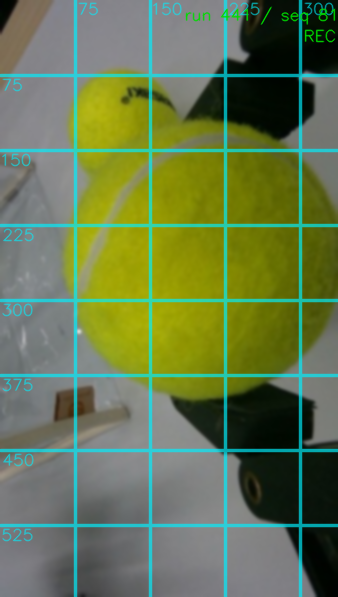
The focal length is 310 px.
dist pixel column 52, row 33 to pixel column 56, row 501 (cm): 41.9
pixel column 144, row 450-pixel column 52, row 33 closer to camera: pixel column 144, row 450
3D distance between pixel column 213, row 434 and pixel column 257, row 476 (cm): 1.3
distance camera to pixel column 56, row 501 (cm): 26.9
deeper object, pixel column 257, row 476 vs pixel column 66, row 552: pixel column 66, row 552
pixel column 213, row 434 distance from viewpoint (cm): 7.2
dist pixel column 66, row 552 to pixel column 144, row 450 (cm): 13.8
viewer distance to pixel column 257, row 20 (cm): 6.2
